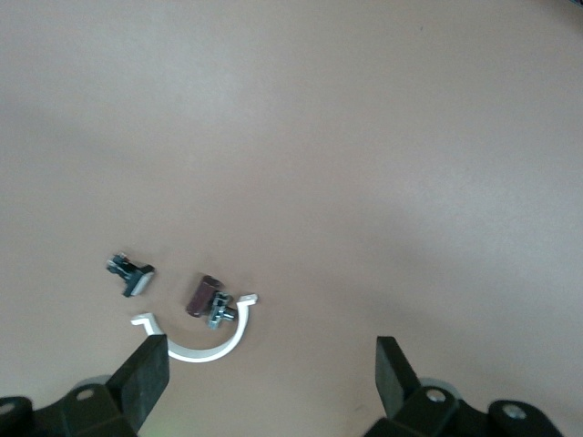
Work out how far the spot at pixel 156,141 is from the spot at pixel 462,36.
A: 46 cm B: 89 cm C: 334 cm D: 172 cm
A
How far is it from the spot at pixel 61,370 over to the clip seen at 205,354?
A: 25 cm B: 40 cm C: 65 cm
A
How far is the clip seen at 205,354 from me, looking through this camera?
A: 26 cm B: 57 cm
B
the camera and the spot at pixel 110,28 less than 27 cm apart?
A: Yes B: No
B
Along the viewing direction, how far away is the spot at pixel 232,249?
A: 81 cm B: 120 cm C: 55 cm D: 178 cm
C
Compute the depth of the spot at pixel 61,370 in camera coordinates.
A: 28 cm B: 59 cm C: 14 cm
B
